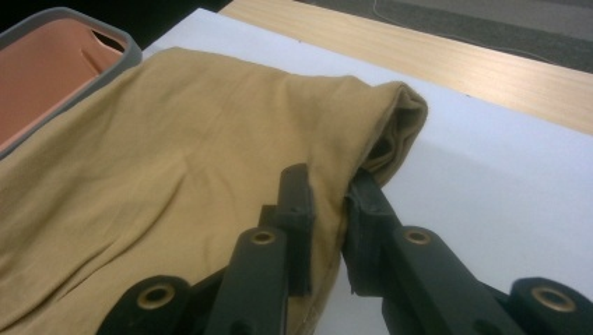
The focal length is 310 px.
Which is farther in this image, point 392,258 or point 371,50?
point 371,50

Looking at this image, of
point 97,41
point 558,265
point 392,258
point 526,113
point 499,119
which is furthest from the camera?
point 97,41

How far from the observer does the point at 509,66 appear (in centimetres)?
32.3

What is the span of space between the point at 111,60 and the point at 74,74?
75 mm

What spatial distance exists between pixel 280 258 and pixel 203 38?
426mm

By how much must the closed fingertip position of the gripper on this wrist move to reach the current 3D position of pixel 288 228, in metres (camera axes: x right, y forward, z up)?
(-0.011, -0.038, -0.008)

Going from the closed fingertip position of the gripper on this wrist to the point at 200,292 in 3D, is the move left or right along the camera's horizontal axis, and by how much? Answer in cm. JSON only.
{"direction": "left", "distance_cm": 2.8}

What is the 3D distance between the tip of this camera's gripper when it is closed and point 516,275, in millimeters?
175

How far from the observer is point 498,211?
0.22m

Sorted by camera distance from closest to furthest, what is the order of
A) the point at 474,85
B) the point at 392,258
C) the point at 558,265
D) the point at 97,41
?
1. the point at 392,258
2. the point at 558,265
3. the point at 474,85
4. the point at 97,41

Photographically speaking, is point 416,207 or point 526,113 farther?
point 526,113

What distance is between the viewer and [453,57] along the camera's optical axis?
34.4 cm

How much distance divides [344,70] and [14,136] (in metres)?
0.40

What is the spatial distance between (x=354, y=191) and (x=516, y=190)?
0.692ft

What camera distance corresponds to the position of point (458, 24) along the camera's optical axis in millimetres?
1364

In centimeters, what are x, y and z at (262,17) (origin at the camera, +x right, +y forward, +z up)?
(-5.1, 45.8, 22.8)

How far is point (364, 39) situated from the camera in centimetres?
38.9

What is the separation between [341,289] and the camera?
21.3 cm

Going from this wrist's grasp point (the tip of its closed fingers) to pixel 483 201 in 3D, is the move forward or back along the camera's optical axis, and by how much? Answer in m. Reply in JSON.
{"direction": "forward", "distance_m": 0.117}

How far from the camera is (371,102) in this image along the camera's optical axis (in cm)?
9.2

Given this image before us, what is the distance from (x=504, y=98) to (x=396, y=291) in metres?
0.32

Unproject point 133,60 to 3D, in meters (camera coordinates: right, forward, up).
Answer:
(-0.144, 0.268, 0.095)

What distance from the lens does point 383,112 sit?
0.09 meters

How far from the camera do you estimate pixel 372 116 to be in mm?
90

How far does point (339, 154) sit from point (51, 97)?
44.2 centimetres

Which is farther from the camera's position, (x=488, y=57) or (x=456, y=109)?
(x=488, y=57)

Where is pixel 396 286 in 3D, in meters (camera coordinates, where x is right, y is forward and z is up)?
(0.021, 0.064, -0.025)
